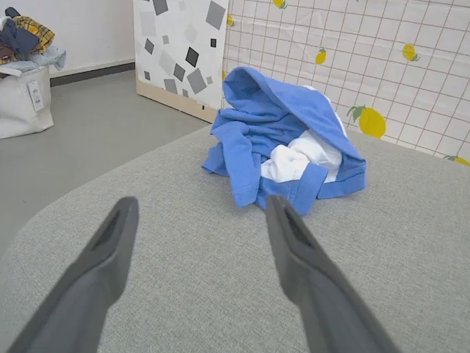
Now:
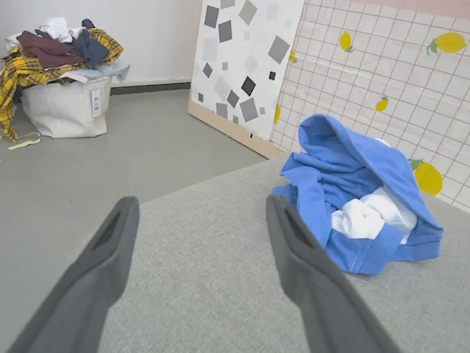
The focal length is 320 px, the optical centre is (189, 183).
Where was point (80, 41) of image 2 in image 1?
[6, 32]
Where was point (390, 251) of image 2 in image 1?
[316, 188]
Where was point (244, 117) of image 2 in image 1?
[193, 89]
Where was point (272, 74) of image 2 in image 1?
[213, 42]
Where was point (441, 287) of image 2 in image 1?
[375, 220]
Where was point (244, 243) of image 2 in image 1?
[182, 209]
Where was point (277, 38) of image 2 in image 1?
[212, 3]
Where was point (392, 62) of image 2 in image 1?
[324, 13]
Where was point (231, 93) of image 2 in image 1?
[176, 66]
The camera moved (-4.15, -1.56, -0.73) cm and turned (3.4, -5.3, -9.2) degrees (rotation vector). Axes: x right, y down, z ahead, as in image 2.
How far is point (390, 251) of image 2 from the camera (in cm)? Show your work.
Match in image 1: (316, 188)
Lens distortion: small
Corrected for the turn = (316, 188) rotated by (-3.4, 5.3, 9.2) degrees = (348, 231)
Shift in x = 348 - 390 = -42 px
Pixels from centre = 348 - 189 = 159 px
Depth = (focal length * move right - pixels from centre * move ahead) / shift = (320 * (-4.15) - 159 * (-0.73)) / (-42) = (-1328 - (-116.07)) / (-42) = -1211.93 / (-42) = 28.9 cm
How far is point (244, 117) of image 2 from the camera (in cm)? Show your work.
Match in image 1: (193, 89)
Lens distortion: small
Corrected for the turn = (193, 89) rotated by (-3.4, 5.3, 9.2) degrees = (236, 113)
Shift in x = 236 - 244 = -8 px, too small to triangulate
Estimated depth ≈ 142.9 cm
